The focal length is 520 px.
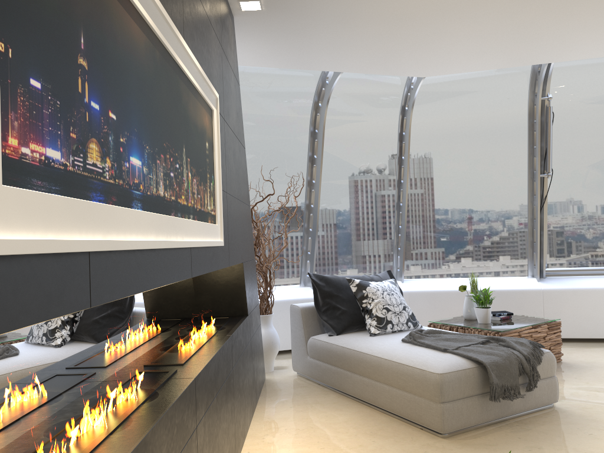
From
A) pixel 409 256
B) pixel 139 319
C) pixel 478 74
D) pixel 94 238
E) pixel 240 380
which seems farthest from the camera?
pixel 409 256

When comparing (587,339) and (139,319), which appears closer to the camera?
(139,319)

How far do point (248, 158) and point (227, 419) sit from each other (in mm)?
3699

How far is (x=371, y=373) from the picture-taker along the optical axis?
3.95 meters

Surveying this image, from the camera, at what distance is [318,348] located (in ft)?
15.3

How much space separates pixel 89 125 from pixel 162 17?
775 millimetres

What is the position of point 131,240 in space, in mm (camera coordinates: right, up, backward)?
(-438, -37, -1341)

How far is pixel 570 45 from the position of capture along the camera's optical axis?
4529 mm

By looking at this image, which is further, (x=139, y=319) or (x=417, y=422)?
(x=417, y=422)

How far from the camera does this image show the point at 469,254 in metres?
6.76

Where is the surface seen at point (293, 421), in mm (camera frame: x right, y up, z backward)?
(-62, -1404, -3766)

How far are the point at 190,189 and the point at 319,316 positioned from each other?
2.93 meters

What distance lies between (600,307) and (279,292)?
3.69 m

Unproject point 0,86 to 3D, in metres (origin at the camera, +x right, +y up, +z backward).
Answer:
(-0.47, 0.22, -0.82)

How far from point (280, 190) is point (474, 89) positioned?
2.56m

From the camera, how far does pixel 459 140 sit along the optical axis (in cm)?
642

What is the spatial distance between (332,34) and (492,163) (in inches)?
126

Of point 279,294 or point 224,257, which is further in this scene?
point 279,294

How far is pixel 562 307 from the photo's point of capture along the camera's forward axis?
6090mm

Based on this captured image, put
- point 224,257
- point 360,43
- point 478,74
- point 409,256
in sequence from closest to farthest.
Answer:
point 224,257 → point 360,43 → point 478,74 → point 409,256

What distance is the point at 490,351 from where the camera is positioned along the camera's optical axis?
3.64 meters

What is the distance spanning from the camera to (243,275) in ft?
12.2

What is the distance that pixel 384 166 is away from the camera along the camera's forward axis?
6593 millimetres
